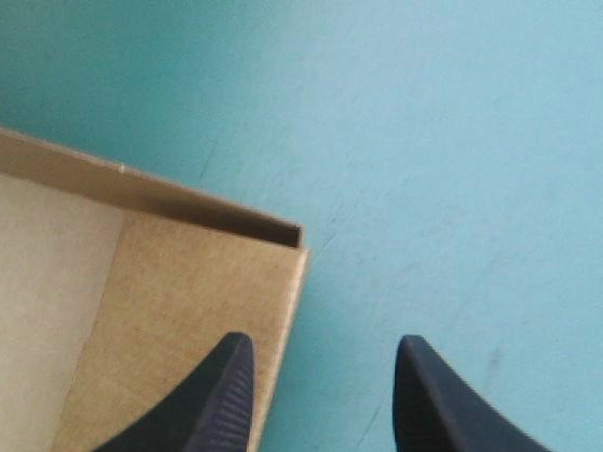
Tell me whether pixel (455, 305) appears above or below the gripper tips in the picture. Above
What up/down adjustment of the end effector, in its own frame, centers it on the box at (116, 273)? Down 4.8 cm
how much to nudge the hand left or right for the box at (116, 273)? Left 11.0 cm
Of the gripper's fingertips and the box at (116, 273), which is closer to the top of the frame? The box at (116, 273)
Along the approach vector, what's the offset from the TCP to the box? Around 15.6 cm
